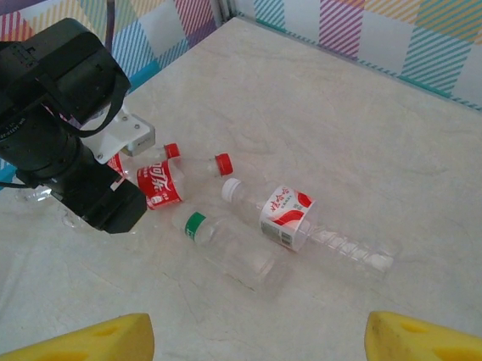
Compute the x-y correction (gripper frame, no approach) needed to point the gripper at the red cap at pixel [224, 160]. 43 millimetres left, 77 millimetres down
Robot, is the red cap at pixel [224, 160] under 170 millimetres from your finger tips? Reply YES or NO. NO
